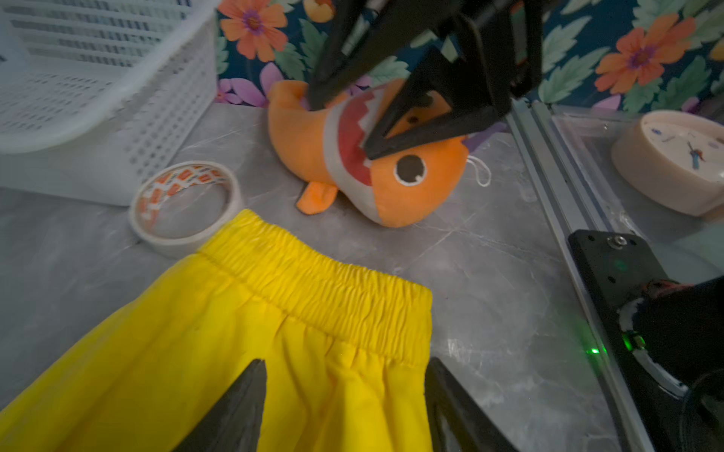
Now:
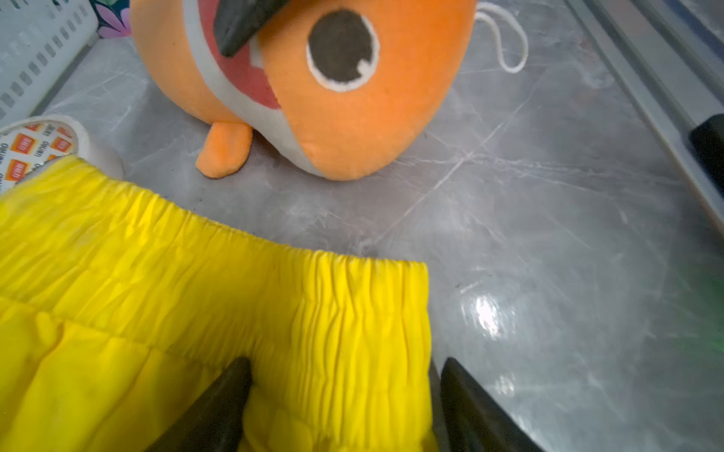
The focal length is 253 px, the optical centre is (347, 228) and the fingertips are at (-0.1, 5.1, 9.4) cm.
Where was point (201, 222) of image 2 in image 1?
[307, 248]
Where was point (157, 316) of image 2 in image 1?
[286, 294]
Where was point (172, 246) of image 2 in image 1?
[293, 259]
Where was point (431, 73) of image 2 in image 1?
[446, 184]
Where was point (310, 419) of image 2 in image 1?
[370, 347]
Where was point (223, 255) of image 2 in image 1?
[317, 266]
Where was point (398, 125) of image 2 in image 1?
[427, 204]
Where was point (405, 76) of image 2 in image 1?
[435, 184]
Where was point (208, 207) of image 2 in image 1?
[304, 234]
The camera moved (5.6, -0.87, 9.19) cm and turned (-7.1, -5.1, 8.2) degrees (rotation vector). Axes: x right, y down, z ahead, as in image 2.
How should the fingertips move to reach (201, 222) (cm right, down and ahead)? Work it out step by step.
Same point in image 1: (307, 248)
Lens distortion: small
Without the rotation = (307, 248) rotated by (7.1, 5.1, -8.2) degrees = (331, 220)
Parallax in x = 331 − 201 = 130 px
Pixels from centre = 331 − 347 = -16 px
Depth = (focal length × move right − pixels from centre × move ahead) ÷ parallax = (253 × 5.6 − (-16) × 9.19) ÷ 130 = (1416.8 − (-147.04)) ÷ 130 = 1563.84 ÷ 130 = 12.0 cm
Right of the camera = (x − centre x) × depth ÷ focal length = (201 − 347) × 12.0 ÷ 253 = -6.9 cm
Down from the camera = (y − centre y) × depth ÷ focal length = (222 − 228) × 12.0 ÷ 253 = -0.3 cm
From the fingertips = (right, down, depth) − fingertips = (-6.9, -0.3, 12.0) − (-0.1, 5.1, 9.4) = (-6.8, -5.4, 2.6) cm
Would closing now pinch that exact spot? no
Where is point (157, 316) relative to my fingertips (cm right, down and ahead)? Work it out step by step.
Same point in image 1: (286, 294)
Lens distortion: small
Without the rotation = (286, 294) rotated by (7.1, 5.1, -8.2) degrees = (318, 267)
Parallax in x = 318 − 157 = 161 px
Pixels from centre = 318 − 347 = -29 px
Depth = (focal length × move right − pixels from centre × move ahead) ÷ parallax = (253 × 5.6 − (-29) × 9.19) ÷ 161 = (1416.8 − (-266.51)) ÷ 161 = 1683.31 ÷ 161 = 10.5 cm
Right of the camera ≈ -7.9 cm
Down from the camera ≈ 3.4 cm
From the fingertips = (right, down, depth) − fingertips = (-7.9, 3.4, 10.5) − (-0.1, 5.1, 9.4) = (-7.8, -1.7, 1.1) cm
Would closing now pinch that exact spot? no
